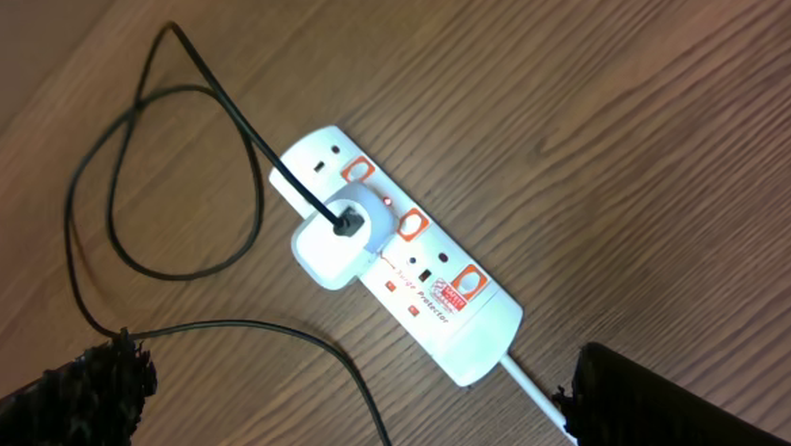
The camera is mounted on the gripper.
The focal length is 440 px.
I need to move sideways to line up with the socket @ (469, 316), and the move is 7 centimeters right.
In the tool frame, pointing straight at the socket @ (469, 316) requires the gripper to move down.
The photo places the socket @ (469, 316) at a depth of 28 centimeters.
